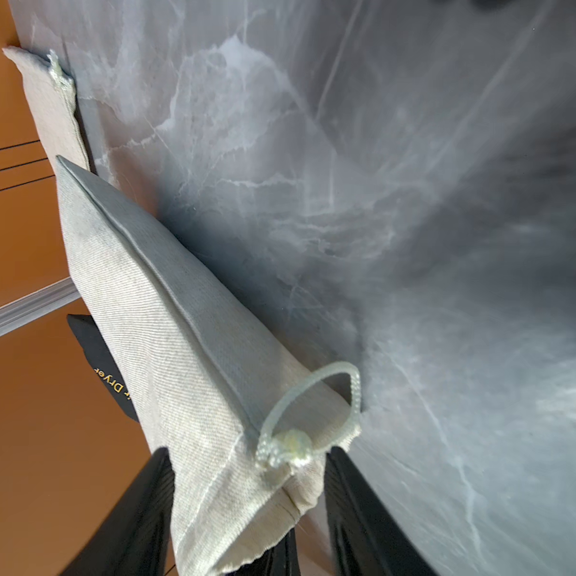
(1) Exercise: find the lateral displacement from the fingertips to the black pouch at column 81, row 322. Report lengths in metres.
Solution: The sideways correction needed to align the end effector with the black pouch at column 81, row 322 is 0.232 m left.
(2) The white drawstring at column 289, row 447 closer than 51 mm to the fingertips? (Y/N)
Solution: Y
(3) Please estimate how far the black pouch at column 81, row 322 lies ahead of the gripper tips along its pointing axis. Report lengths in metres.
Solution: The gripper's remaining advance to be level with the black pouch at column 81, row 322 is 0.306 m.
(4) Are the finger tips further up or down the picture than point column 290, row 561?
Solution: In the picture, the finger tips appear further up.
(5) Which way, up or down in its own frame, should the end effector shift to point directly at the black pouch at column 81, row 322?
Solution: In the gripper's frame, pointing straight at the black pouch at column 81, row 322 requires the gripper to move down.
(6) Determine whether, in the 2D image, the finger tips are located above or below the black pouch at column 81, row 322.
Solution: In the 2D image, the finger tips are below the black pouch at column 81, row 322.
